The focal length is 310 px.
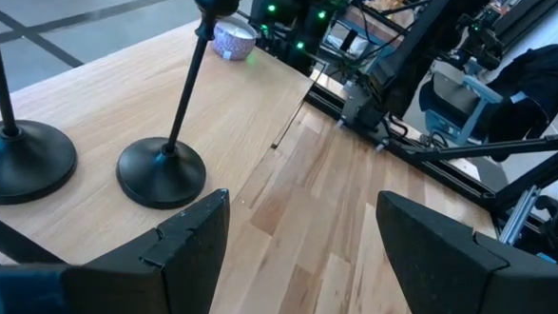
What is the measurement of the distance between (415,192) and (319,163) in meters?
0.236

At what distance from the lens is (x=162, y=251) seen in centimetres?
6.4

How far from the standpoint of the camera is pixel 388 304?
441mm

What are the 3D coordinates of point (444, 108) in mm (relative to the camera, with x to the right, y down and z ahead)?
(1179, -342, 2190)

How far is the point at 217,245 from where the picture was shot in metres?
0.091

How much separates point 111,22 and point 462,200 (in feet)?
7.717

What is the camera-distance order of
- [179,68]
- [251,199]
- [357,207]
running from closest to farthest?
[179,68] → [251,199] → [357,207]

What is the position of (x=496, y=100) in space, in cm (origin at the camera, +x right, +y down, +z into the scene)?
(143.8, -37.4, 202.3)

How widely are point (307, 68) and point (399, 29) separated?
1302 millimetres

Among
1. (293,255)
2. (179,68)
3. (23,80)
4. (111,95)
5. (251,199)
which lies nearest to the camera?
(111,95)

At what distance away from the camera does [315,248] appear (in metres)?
0.456

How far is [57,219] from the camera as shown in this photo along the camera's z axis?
0.641 ft

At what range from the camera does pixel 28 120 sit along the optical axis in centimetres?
22.3

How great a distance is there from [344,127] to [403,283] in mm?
662

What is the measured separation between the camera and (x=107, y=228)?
20.5 cm

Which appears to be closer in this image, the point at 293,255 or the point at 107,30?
the point at 293,255

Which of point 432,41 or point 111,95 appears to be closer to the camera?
point 111,95

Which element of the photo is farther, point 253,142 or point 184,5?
point 184,5

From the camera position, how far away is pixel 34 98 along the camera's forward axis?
0.815 feet

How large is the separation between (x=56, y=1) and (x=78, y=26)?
29.5 centimetres

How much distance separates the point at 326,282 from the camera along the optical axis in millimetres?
425

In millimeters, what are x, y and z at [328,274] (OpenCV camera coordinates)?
(70, 165, 434)

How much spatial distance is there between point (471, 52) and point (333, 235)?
5.202 feet
